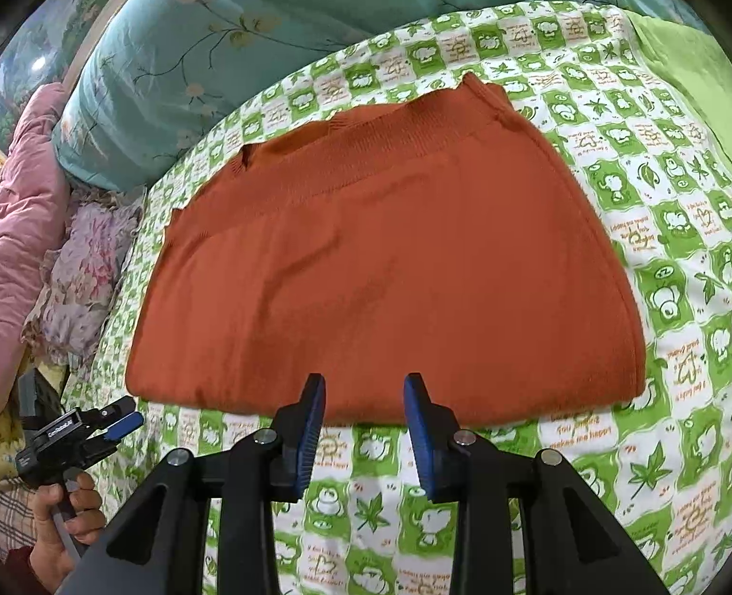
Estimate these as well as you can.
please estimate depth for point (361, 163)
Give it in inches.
10.5 inches
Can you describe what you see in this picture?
A folded rust-orange knit garment lies on a bed with a green and white patterned sheet, with black gripper fingers in front of it, a hand holding a black device at the left, and colorful bedding around the edges.
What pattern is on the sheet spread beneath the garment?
Green and white checks with cartoon animals and leaves
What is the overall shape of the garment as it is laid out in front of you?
Roughly a trapezoid
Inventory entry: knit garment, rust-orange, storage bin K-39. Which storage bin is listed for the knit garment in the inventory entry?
The knit garment is listed under storage bin K-39.
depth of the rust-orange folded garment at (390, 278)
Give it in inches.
8.0 inches
